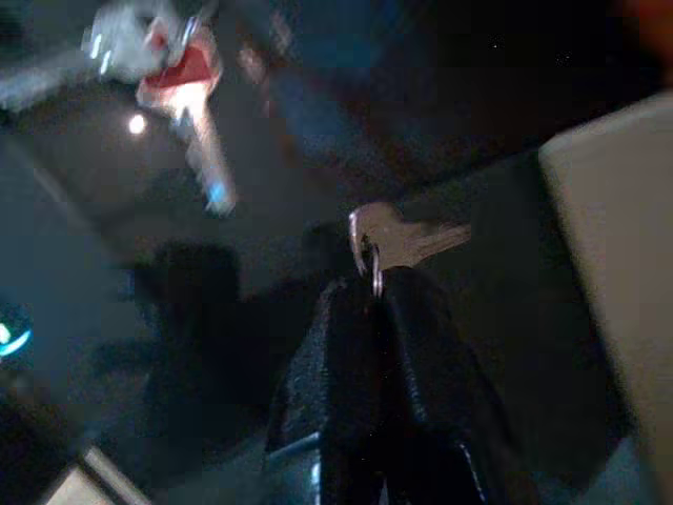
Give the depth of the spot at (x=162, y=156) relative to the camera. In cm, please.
Roughly 11.6 cm
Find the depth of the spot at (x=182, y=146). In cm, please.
Roughly 11.7 cm
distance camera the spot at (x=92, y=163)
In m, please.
Roughly 0.112 m
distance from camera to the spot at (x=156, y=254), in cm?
Roughly 11.7 cm
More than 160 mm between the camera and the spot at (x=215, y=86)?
No
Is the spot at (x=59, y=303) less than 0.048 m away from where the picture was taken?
No
